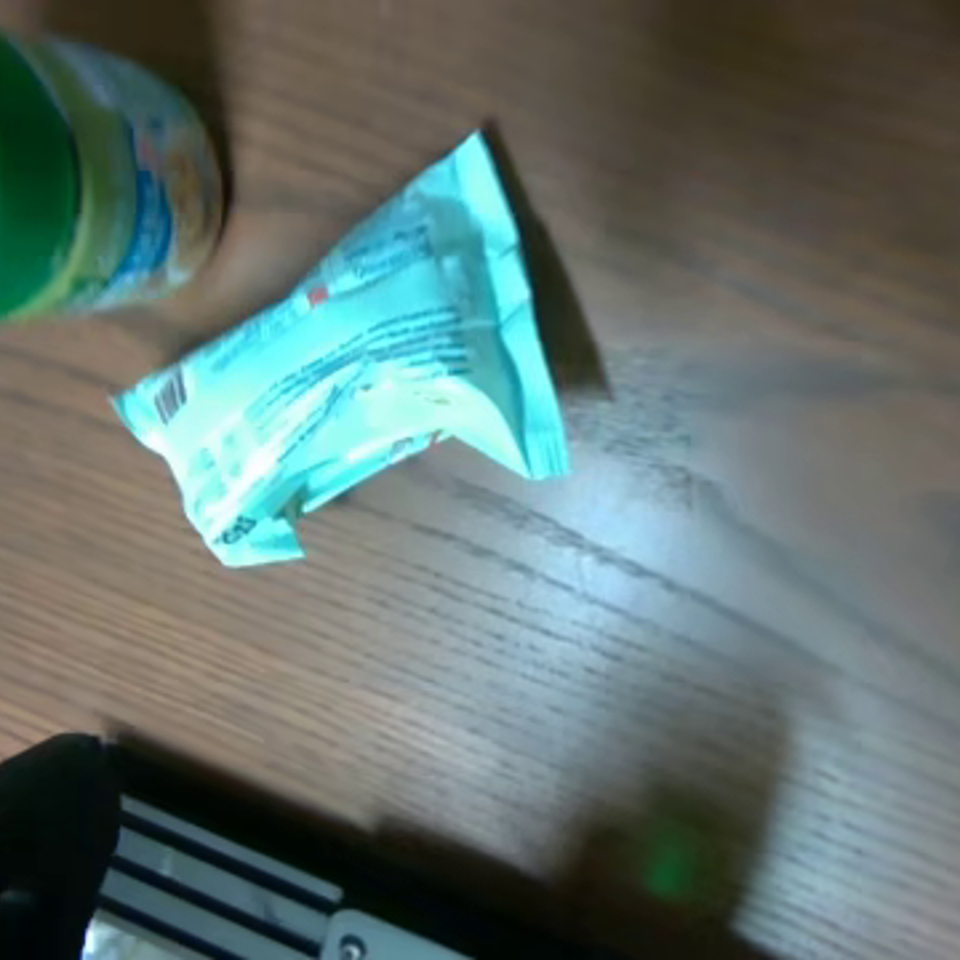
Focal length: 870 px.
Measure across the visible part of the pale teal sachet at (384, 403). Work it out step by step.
Real size ≈ 10.3 cm
Edge pixels: (204, 536), (531, 295)
Size in pixels = √((531 - 204)² + (536 - 295)²) = 406 px
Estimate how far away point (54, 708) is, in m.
0.32
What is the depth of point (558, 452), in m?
0.21
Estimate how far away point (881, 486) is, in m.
0.22
